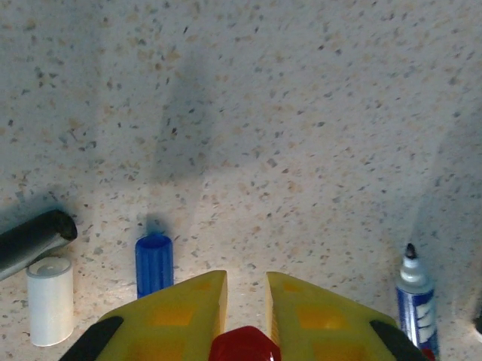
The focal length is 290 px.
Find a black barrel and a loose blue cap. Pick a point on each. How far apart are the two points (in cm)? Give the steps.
Black barrel: pixel (34, 241), depth ≈ 10.3 cm
Loose blue cap: pixel (154, 263), depth ≈ 11.7 cm
Offset in the image plane ≈ 4.0 cm
Depth offset = 11.7 - 10.3 = 1.4 cm
Total distance = sqrt(offset in the image plane^2 + depth offset^2) = sqrt(4.0^2 + 1.4^2) = 4.2 cm
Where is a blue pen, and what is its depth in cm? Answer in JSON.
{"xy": [416, 301], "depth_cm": 15.5}
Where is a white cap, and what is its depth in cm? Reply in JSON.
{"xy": [50, 301], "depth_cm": 11.0}
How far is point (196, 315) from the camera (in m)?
0.066
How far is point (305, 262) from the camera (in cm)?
15.1
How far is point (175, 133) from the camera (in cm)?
11.8
